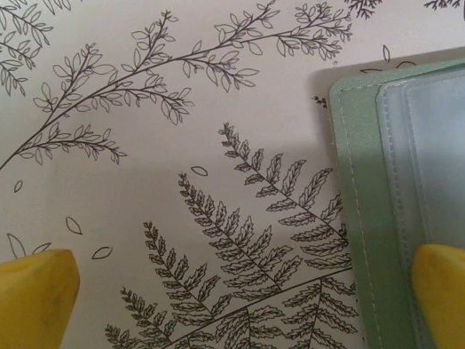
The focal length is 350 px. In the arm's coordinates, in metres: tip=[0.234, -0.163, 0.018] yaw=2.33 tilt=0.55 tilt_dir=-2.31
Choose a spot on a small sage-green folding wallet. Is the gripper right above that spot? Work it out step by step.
Small sage-green folding wallet: pixel (427, 139)
Spot straight below the gripper: (247, 256)
Offset right in the picture: about 0.053 m
Offset up in the picture: about 0.034 m
Picture right, in the arm's axes = (cos(yaw), sin(yaw)) = (cos(2.33), sin(2.33)) = (-0.688, 0.725)
Picture up, in the arm's axes = (-sin(yaw), cos(yaw)) = (-0.725, -0.688)
Move = offset right * picture right + offset up * picture up = 0.053 * (-0.688, 0.725) + 0.034 * (-0.725, -0.688) = (-0.061, 0.015) m
Target = tip + move = (0.234, -0.163) + (-0.061, 0.015) = (0.173, -0.148) m
Length of the move = sqrt((-0.061)^2 + 0.015^2) = 0.063 m
Lined up (within 0.02 m)? 0.063 >= 0.02, so no
